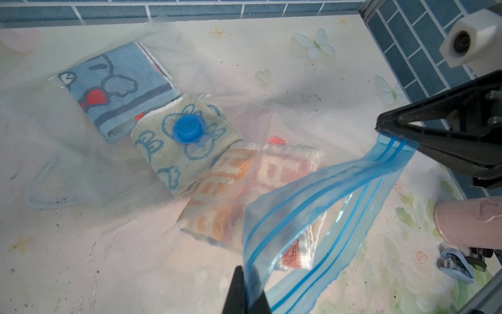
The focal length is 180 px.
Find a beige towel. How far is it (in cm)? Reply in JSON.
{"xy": [162, 152], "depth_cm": 27.9}
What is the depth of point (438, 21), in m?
0.45
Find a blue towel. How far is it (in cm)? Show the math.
Pixel: (119, 89)
Opposite edges: (83, 110), (154, 58)
Size in the image = √((154 - 83)² + (110 - 58)²) = 88 px
Real size ≈ 14.5 cm
Depth = focal length × real size / size in the image = 180 × 14.5 / 88 = 29.7 cm
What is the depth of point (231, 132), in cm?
29.1
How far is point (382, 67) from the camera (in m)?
0.49
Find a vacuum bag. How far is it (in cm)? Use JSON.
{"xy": [113, 173], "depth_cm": 26.5}
